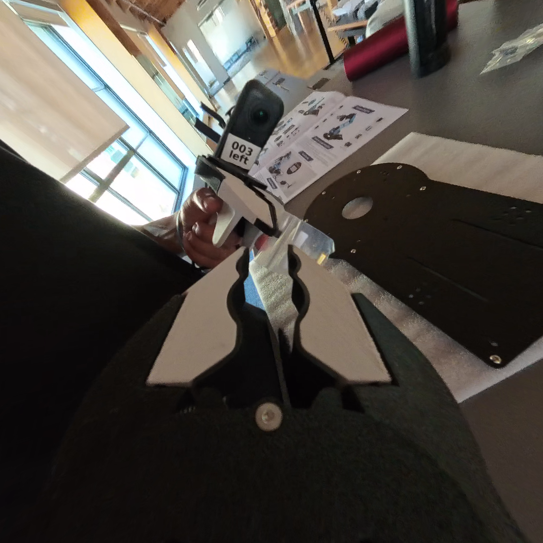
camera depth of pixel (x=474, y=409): 152 mm
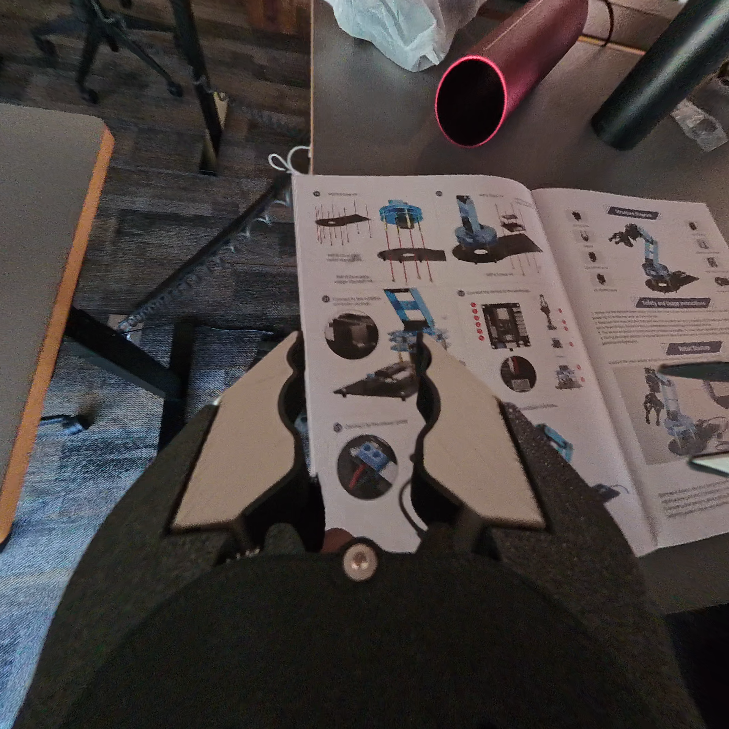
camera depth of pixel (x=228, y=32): 1845 mm
